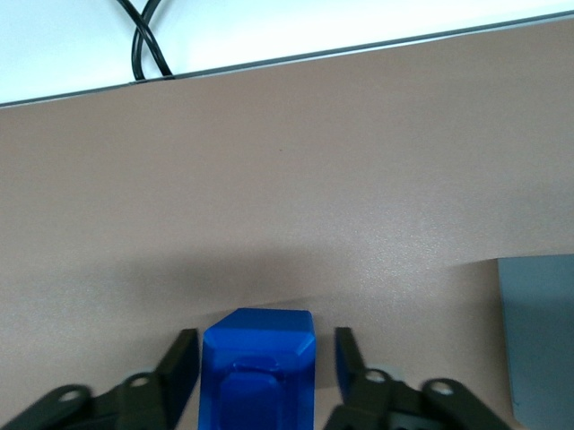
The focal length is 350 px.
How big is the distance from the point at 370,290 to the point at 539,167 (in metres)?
0.133

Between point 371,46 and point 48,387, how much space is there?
0.996 ft

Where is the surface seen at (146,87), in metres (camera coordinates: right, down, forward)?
(-0.100, -0.089, 0.237)

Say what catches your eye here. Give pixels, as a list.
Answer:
- black cable [156,51]

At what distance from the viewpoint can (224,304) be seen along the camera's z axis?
0.212m

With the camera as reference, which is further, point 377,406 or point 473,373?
point 473,373

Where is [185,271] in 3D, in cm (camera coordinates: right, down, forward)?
(-6.6, 3.5, 21.6)

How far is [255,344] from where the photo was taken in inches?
5.23

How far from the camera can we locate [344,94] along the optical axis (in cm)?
23.0

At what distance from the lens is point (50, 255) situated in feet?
0.724

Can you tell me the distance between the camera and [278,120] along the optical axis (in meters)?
0.229

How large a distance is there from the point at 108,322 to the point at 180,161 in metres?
0.111

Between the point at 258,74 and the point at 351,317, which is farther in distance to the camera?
the point at 258,74

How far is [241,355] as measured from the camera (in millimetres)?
129

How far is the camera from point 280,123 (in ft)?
0.750

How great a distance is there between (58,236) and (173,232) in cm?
7.6

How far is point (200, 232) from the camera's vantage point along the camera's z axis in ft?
0.719

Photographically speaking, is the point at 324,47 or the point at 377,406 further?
the point at 324,47
